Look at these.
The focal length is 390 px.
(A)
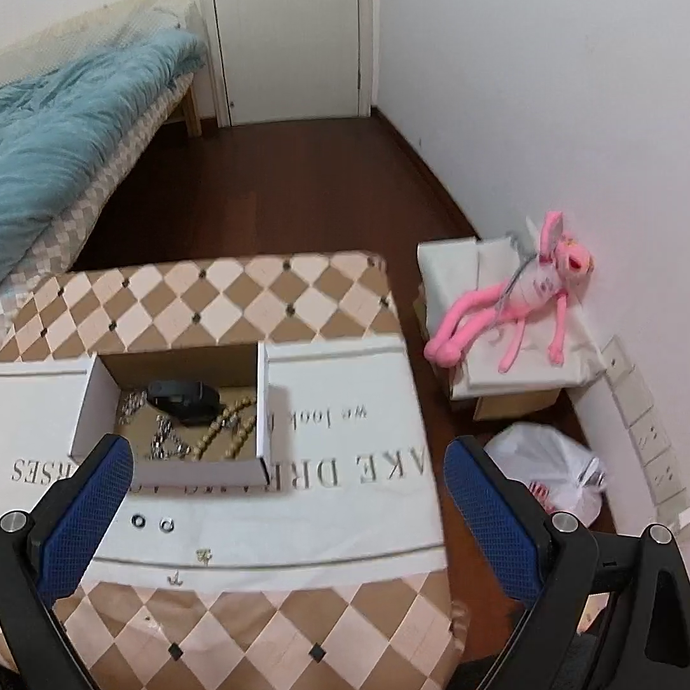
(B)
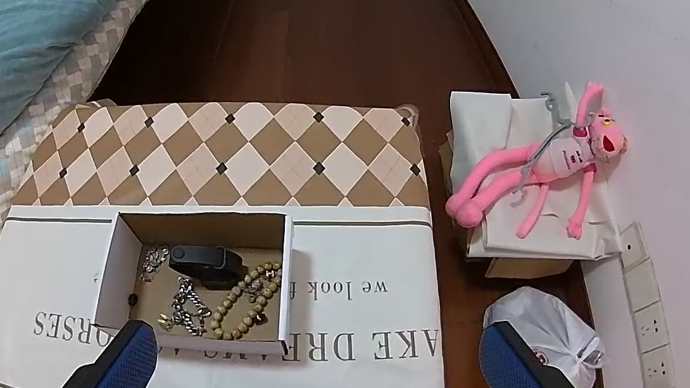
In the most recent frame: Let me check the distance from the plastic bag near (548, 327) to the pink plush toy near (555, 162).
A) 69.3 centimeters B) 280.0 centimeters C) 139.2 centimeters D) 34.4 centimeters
D)

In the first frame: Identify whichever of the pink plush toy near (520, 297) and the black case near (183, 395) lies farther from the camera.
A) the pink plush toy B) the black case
A)

